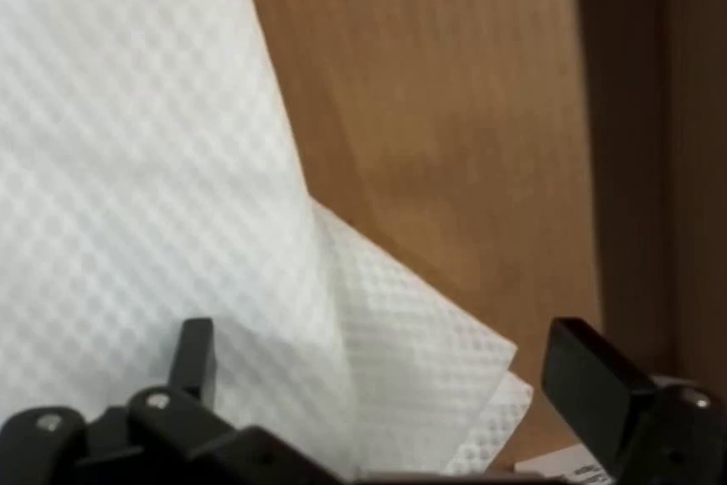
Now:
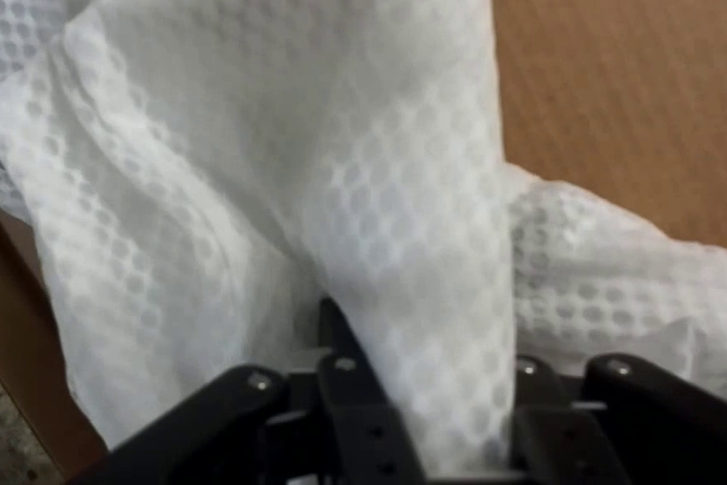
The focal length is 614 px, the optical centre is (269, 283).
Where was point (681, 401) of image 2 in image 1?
on the gripper
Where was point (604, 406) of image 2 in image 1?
on the gripper
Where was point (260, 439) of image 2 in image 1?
on the gripper
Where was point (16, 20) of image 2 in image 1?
out of view
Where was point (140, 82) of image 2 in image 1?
out of view
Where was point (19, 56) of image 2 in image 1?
out of view
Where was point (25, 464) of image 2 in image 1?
out of view
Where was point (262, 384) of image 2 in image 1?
on the gripper
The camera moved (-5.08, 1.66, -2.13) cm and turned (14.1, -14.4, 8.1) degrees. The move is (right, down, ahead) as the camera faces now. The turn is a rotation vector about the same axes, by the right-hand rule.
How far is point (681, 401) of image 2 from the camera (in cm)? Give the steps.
Match in image 1: it moves with the camera, so can't triangulate
Estimated depth ≈ 11.2 cm
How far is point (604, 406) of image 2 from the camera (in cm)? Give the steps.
Match in image 1: it moves with the camera, so can't triangulate
Estimated depth ≈ 11.5 cm
